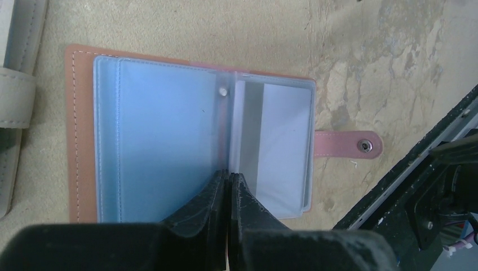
<question>Does the TCP fall short of the pale grey plastic card at x=277, y=136 after 1 centimeter along its heading? Write 1 for yes and 0 for no.</question>
<answer>1</answer>
<question>Which way must you shift to be aligned with the pale grey plastic card at x=277, y=136: left or right?</question>
<answer>right</answer>
